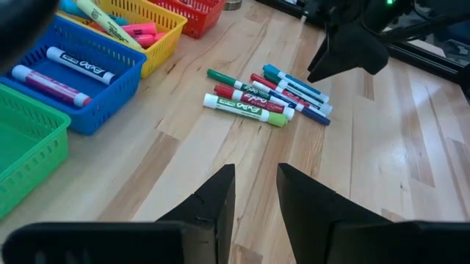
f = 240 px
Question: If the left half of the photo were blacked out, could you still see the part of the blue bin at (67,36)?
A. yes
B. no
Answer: B

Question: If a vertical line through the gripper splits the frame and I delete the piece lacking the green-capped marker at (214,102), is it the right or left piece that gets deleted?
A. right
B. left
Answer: A

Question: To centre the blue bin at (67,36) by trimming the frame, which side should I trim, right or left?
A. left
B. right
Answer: B

